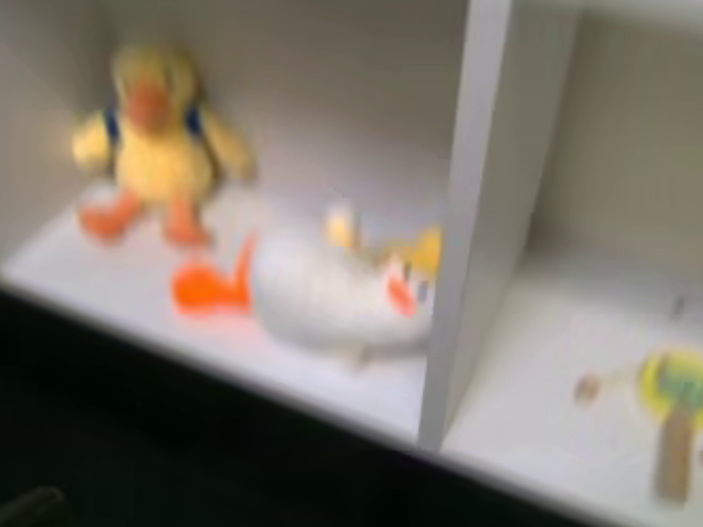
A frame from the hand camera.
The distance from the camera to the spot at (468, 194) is 0.27 m.
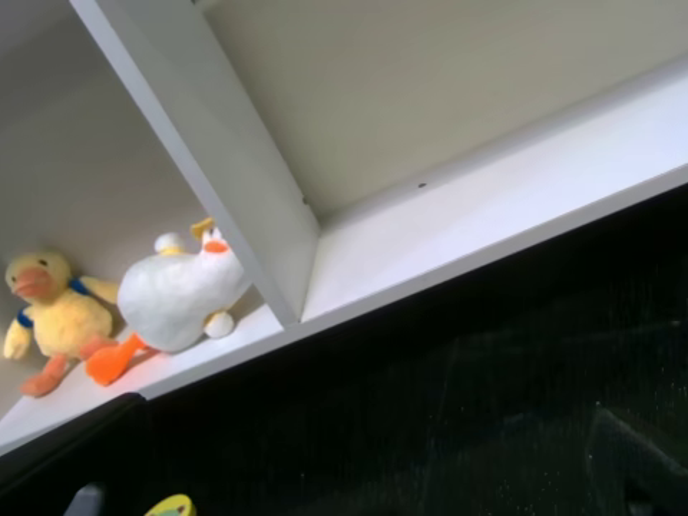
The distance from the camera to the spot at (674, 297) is 0.30 m.
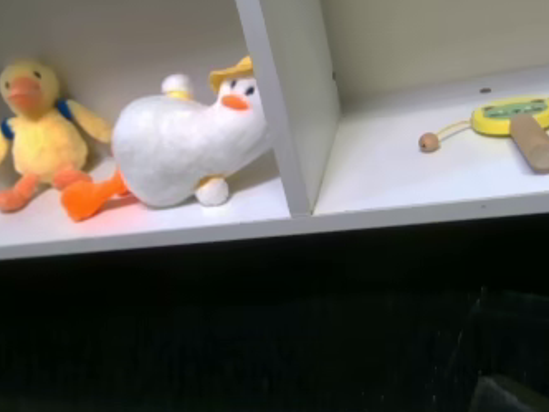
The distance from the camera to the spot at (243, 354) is 0.37 m.
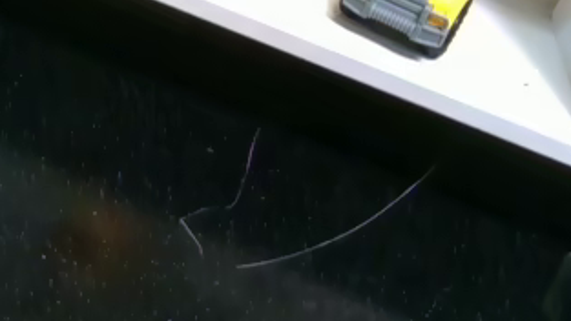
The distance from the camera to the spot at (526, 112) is 0.31 m.
